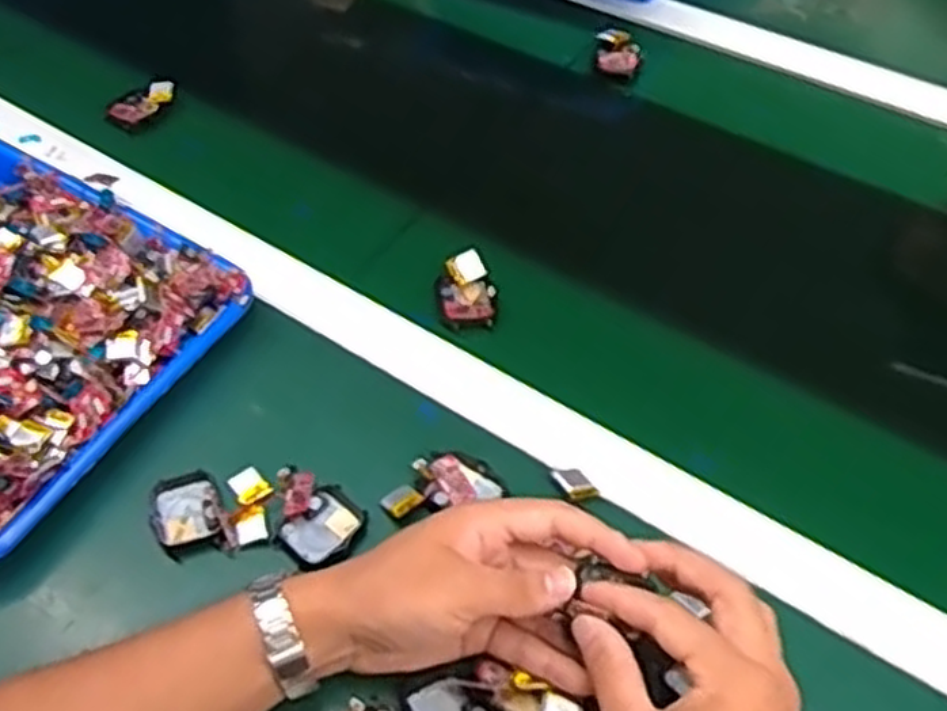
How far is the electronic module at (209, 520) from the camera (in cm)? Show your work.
Edges: (150, 494), (274, 494)
Actual size ≈ 7.0 cm
Size in the image = 274 - 150 = 124 px
Focal length ≈ 960 px
Depth = focal length × actual size / size in the image = 960 × 7.0 / 124 = 54.2 cm
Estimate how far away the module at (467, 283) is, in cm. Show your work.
Edges: (466, 248), (466, 328)
Actual size ≈ 5.3 cm
Size in the image = 328 - 248 = 80 px
Depth = focal length × actual size / size in the image = 960 × 5.3 / 80 = 63.6 cm
